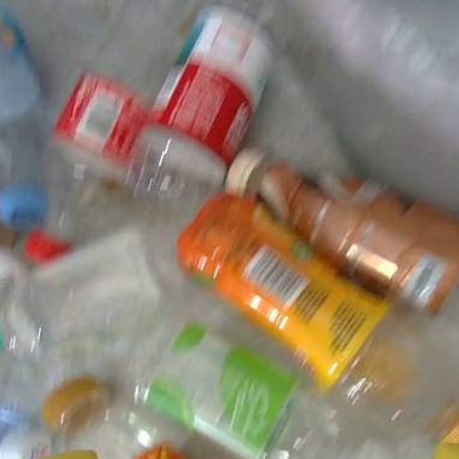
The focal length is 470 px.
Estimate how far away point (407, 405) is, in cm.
29.5
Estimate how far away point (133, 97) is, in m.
0.32
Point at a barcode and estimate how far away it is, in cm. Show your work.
Location: (268, 271)
Edge pixels: (252, 258), (299, 294)
Size in the image = √((299 − 252)² + (294 − 258)²) = 59 px
True size ≈ 3.3 cm
Depth = focal length × true size / size in the image = 470 × 3.3 / 59 = 26.3 cm
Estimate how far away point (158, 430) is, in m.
0.32
